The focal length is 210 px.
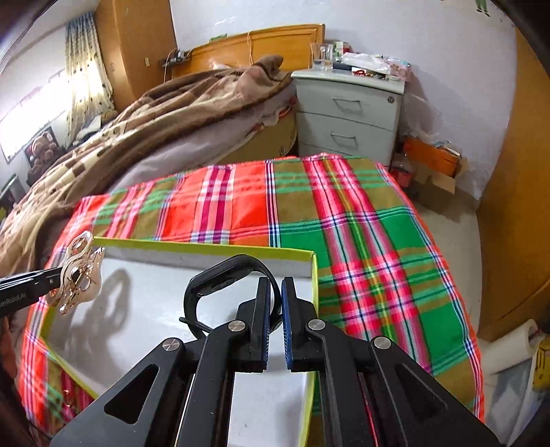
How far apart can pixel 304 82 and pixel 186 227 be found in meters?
0.694

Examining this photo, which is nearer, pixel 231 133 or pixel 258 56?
pixel 231 133

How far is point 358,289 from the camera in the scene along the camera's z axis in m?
0.160

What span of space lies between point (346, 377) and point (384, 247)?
0.161 m

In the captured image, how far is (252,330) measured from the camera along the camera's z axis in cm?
7.3

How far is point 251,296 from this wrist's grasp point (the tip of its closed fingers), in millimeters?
44

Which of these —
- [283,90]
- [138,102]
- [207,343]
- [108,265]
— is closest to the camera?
[207,343]

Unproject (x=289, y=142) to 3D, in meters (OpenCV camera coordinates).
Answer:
(0.065, -0.359, 0.805)

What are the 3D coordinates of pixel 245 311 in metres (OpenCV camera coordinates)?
(-0.012, 0.035, 0.087)

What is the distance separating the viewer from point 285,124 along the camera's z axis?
0.754 m

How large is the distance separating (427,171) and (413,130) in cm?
19.3

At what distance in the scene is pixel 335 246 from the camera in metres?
0.190

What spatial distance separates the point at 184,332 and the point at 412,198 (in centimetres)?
111.3

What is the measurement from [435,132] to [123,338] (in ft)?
3.796

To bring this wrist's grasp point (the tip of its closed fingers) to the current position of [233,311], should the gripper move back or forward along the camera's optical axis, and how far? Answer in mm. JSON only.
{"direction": "forward", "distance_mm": 28}

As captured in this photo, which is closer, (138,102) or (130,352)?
(130,352)

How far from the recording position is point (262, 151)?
2.354 feet

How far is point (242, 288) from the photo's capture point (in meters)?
0.171

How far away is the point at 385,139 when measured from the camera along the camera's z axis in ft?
1.998

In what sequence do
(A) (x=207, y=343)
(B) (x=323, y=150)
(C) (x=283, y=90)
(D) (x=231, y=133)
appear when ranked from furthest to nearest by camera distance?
(B) (x=323, y=150) > (C) (x=283, y=90) > (D) (x=231, y=133) > (A) (x=207, y=343)

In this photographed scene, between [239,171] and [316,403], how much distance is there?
0.893 ft

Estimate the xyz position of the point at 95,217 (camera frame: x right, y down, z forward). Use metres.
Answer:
(-0.296, -0.023, 0.259)

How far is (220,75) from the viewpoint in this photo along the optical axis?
33.74 inches

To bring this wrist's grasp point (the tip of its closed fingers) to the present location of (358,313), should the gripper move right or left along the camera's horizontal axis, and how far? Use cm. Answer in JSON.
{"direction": "right", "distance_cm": 6.5}

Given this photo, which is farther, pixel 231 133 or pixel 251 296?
pixel 231 133

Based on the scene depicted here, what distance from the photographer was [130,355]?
0.424 ft

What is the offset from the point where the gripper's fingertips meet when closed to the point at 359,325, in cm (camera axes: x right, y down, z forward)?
(6.4, 3.5, 1.0)
